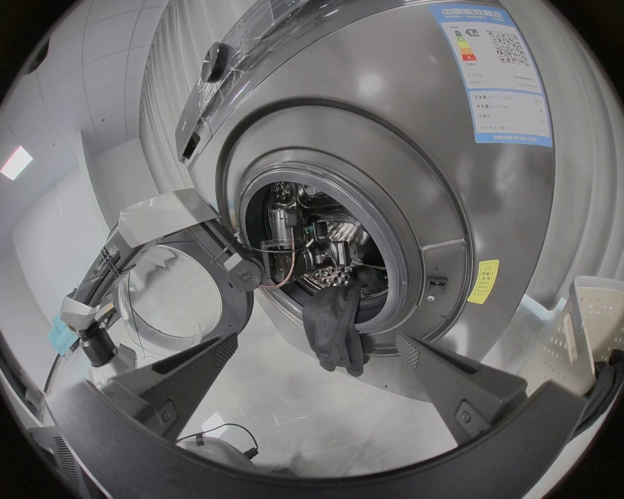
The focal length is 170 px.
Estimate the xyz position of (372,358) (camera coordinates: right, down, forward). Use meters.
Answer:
(0.129, 0.236, 0.314)

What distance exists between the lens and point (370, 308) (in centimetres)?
31.6

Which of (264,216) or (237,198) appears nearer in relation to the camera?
(237,198)

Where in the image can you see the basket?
(585,325)

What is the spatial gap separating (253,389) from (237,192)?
2.273ft

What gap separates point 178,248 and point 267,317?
655 millimetres

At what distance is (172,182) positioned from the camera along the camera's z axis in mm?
1729

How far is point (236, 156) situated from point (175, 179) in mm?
2197

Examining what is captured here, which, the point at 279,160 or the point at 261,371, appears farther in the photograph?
the point at 261,371

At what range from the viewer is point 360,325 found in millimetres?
282

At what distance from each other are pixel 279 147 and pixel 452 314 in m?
0.285

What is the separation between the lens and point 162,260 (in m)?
0.308

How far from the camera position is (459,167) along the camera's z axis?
3.56 inches

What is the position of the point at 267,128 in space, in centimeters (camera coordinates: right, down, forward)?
(-5.3, -14.2, 17.0)

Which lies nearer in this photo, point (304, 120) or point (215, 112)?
point (304, 120)

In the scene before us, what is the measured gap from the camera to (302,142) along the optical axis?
6.33 inches

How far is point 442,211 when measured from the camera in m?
0.118

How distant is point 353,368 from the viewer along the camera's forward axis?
1.041 ft
